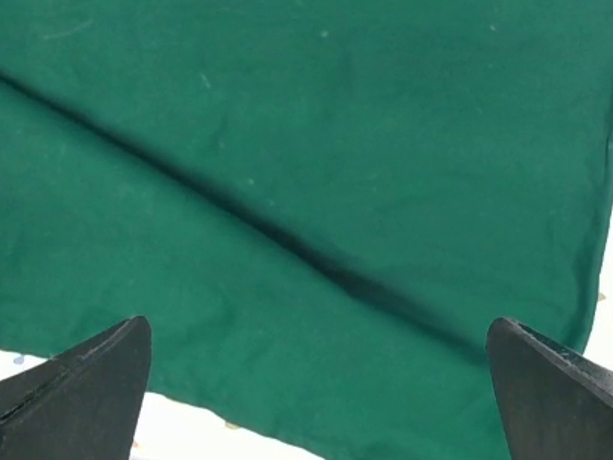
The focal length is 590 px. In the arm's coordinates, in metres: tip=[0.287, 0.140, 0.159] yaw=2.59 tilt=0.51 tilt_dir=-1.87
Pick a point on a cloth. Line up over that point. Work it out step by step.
Cloth: at (303, 129)
Going straight down, the gripper lands at: (363, 182)
Gap right in the picture ≈ -0.029 m
Gap up in the picture ≈ 0.024 m
Picture right, in the arm's axes = (cos(yaw), sin(yaw)) = (cos(2.59), sin(2.59)) = (-0.852, 0.524)
Picture up, in the arm's axes = (-sin(yaw), cos(yaw)) = (-0.524, -0.852)
Move = gap right × picture right + gap up × picture up = -0.029 × (-0.852, 0.524) + 0.024 × (-0.524, -0.852) = (0.012, -0.036) m
Goal = tip + move = (0.287, 0.140) + (0.012, -0.036) = (0.299, 0.104) m
Length of the move = √(0.012² + (-0.036)²) = 0.038 m
Already lined up (within 0.02 m)? 0.038 ≥ 0.02, so no
